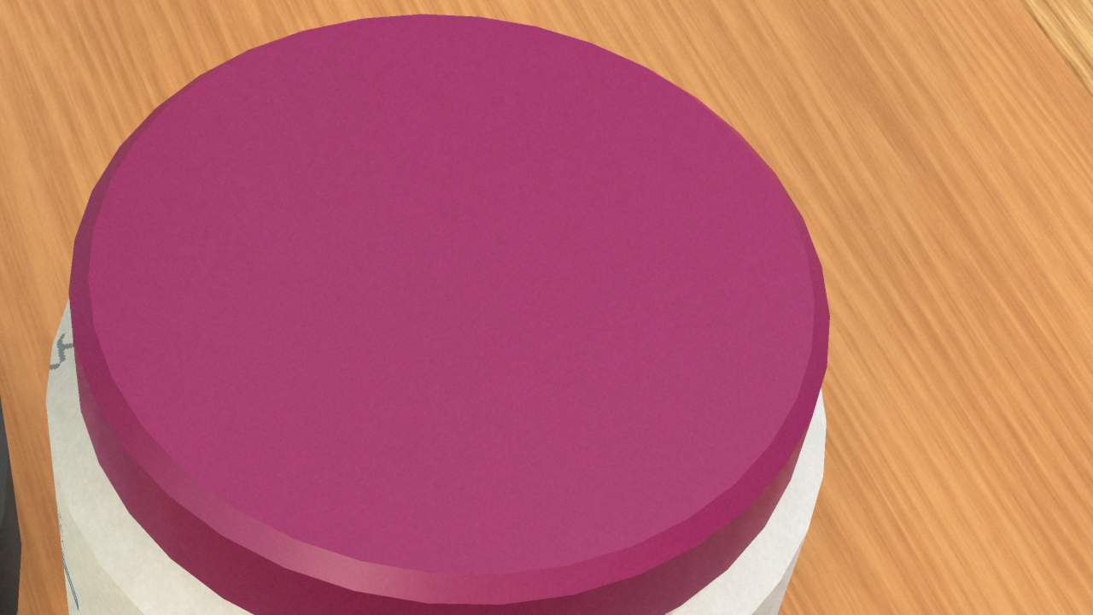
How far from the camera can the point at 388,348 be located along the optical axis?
21.7 cm

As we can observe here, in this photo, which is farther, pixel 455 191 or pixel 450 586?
pixel 455 191

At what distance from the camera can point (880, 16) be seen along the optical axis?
0.464 meters

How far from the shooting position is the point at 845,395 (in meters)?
0.399

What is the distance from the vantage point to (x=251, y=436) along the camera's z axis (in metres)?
0.209

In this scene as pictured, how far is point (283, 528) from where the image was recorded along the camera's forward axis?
0.203 metres

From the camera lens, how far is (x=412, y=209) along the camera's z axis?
9.01 inches

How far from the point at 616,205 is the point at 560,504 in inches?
1.53

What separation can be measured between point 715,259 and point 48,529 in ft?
0.564

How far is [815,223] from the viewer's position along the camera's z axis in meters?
0.425

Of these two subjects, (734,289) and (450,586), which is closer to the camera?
(450,586)

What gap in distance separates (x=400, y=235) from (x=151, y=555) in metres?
0.041

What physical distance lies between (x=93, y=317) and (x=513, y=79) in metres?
0.055

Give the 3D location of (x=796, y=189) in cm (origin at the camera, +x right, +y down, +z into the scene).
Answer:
(4.9, -2.3, 43.0)

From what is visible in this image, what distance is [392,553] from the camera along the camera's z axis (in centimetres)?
20.2

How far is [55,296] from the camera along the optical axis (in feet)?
1.292

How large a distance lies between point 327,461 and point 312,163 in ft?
0.125

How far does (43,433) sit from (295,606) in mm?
179

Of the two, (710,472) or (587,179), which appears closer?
(710,472)

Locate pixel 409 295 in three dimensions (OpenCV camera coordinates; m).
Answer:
(-0.014, -0.001, 0.222)

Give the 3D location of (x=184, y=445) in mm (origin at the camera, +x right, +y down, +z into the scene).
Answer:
(-34, 13, 207)
